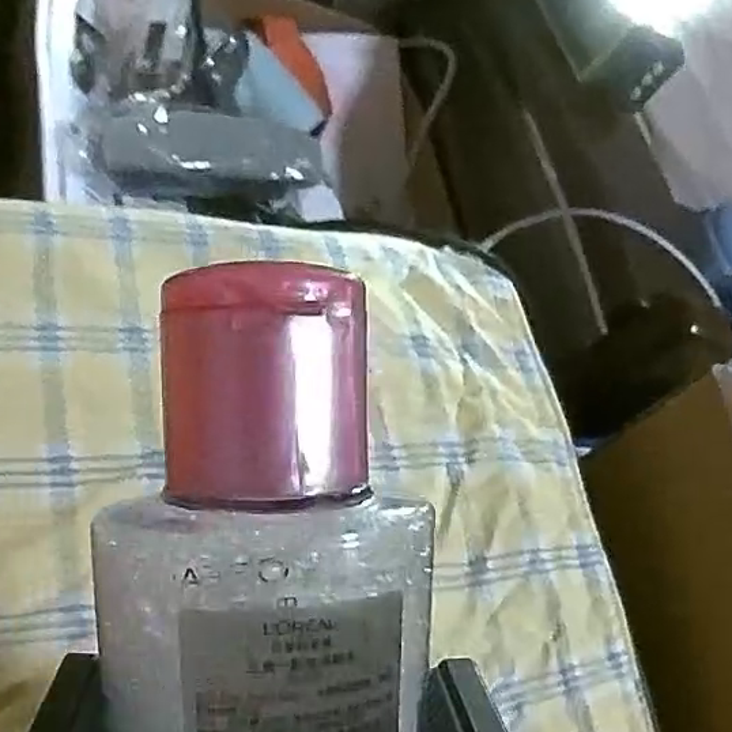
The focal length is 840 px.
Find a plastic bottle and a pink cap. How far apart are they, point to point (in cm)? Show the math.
Plastic bottle: pixel (261, 596), depth ≈ 9.8 cm
Pink cap: pixel (261, 343), depth ≈ 10.3 cm
Offset in the image plane ≈ 3.1 cm
Depth offset = 10.3 - 9.8 = 0.5 cm
Straight-line distance = sqrt(offset in the image plane^2 + depth offset^2) = sqrt(3.1^2 + 0.5^2) = 3.1 cm
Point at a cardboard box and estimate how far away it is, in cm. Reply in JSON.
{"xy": [693, 485], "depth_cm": 32.2}
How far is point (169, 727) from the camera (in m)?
0.101
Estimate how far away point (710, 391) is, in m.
0.317
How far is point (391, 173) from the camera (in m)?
0.696
